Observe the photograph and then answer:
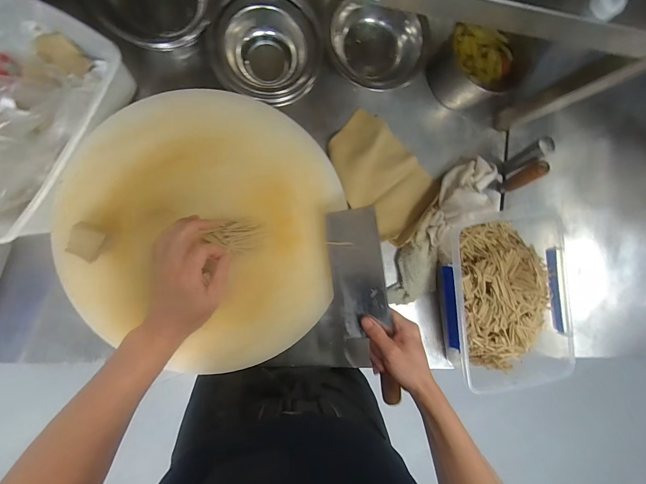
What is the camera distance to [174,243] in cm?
38.4

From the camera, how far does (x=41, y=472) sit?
27.4 centimetres

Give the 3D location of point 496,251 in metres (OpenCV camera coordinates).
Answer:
(0.322, 0.018, 0.575)

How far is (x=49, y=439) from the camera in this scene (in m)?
0.292

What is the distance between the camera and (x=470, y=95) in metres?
0.583

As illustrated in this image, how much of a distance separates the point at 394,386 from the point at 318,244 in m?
0.250

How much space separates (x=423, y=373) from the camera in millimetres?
448

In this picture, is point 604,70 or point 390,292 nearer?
point 604,70

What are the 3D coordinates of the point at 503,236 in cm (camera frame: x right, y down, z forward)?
(35.3, -1.0, 60.6)

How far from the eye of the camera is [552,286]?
1.900 ft

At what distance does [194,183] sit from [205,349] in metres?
0.260

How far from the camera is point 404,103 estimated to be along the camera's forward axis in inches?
24.33

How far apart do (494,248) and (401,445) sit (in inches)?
20.06

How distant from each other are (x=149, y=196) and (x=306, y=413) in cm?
37.9

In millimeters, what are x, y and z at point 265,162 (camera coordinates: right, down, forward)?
(-92, -126, 492)

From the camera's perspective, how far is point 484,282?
0.562 metres

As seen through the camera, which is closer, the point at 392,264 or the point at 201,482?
the point at 201,482

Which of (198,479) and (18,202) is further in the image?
(18,202)

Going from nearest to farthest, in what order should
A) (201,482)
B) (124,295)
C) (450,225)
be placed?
(201,482) → (124,295) → (450,225)

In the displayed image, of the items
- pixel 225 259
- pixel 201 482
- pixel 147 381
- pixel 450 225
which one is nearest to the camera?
pixel 201 482

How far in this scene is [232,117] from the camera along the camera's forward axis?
0.473 meters

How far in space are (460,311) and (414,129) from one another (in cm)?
36.3

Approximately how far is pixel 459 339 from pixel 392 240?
0.698 ft
